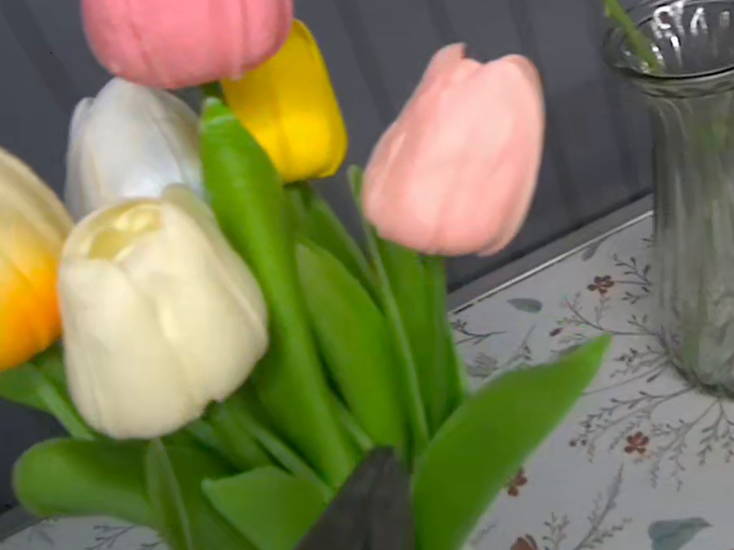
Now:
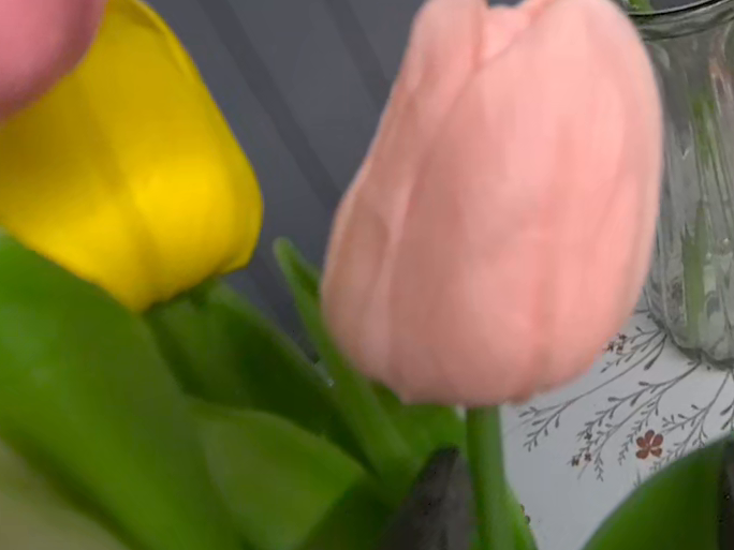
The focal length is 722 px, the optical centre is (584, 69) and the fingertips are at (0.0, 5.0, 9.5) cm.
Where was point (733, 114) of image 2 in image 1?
out of view
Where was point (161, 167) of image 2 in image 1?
[297, 113]
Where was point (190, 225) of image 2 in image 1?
[307, 146]
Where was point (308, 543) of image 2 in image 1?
[333, 326]
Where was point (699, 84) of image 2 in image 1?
[709, 142]
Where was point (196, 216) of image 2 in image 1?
[311, 143]
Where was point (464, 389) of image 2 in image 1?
[403, 235]
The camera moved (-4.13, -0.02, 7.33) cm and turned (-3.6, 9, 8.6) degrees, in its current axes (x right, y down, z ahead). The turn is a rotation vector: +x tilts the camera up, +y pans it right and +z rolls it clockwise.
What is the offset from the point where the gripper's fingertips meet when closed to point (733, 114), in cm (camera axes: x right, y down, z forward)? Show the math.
Match in image 1: out of view, so can't triangulate
Estimated depth ~ 29.8 cm
Right of the camera ~ 6.1 cm
Down from the camera ~ 1.7 cm
Offset = (right, down, depth) - fingertips = (6.1, 1.7, 29.8) - (0.0, 5.0, 9.5) = (6.1, -3.3, 20.3) cm
Between the fingers? no
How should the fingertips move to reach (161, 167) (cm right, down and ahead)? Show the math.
Match in image 1: (297, 113)
Lens distortion: small
Without the rotation = (297, 113) rotated by (3.6, -9, -8.6) degrees = (165, 124)
Disparity in y = 124 - 167 = -43 px
Pixels from centre = 124 - 69 = 55 px
Depth = (focal length * move down - pixels from centre * move ahead) / disparity = (722 * (-0.02) - 55 * 7.33) / (-43) = (-14.44 - 403.15) / (-43) = -417.59 / (-43) = 9.7 cm
Right of the camera = (x - centre x) * depth / focal length = (161 - 584) * 9.7 / 722 = -5.7 cm
Down from the camera = (y - centre y) * depth / focal length = (167 - 69) * 9.7 / 722 = 1.3 cm
Offset = (right, down, depth) - fingertips = (-5.7, 1.3, 9.7) - (0.0, 5.0, 9.5) = (-5.7, -3.7, 0.2) cm
Between the fingers? no
